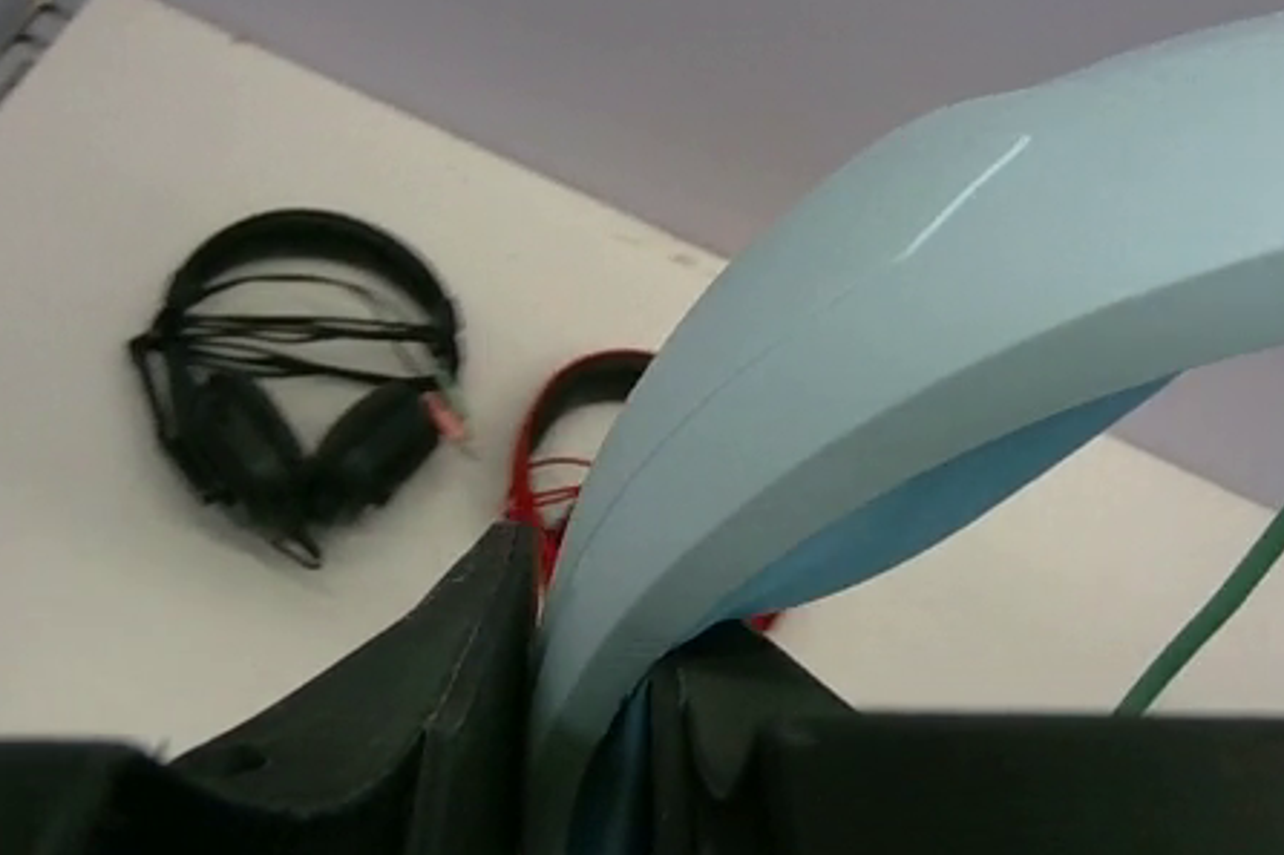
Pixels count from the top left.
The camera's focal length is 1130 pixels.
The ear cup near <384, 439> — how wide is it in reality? 4.4 cm
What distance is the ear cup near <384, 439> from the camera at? 57.9 cm
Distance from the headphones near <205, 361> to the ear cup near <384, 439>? 10.8 cm
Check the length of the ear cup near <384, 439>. 8.4 cm
